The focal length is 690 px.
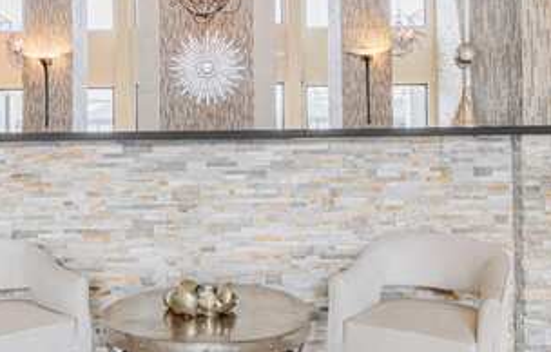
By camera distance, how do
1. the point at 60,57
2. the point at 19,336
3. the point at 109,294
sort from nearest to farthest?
1. the point at 19,336
2. the point at 109,294
3. the point at 60,57

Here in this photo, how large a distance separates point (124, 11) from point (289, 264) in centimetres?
945

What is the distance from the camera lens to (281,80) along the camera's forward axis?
41.0 feet

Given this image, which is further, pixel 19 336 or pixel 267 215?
pixel 267 215

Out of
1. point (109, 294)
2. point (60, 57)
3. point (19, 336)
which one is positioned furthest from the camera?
point (60, 57)

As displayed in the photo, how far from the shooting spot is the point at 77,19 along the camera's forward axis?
720 centimetres

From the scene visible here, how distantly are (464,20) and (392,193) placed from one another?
113cm

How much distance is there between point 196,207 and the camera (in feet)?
11.4

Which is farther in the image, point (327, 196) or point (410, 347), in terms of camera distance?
point (327, 196)

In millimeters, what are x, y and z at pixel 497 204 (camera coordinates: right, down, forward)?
(1099, 132, 3619)

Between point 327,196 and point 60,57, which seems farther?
point 60,57

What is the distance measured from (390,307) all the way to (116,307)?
116cm

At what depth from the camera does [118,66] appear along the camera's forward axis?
1212cm

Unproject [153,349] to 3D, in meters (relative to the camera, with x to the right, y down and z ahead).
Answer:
(-0.43, 0.61, 2.46)

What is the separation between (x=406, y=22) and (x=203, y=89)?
23.8ft

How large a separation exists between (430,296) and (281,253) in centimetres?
80

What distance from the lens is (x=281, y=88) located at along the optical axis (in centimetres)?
1260

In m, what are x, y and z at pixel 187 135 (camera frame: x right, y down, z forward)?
(-0.44, -0.20, 3.42)

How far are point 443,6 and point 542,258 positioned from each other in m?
10.1

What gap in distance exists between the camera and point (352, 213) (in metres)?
3.55

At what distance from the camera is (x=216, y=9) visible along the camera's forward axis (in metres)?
6.98

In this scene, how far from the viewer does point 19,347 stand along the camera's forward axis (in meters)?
2.70

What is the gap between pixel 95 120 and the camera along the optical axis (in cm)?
1235
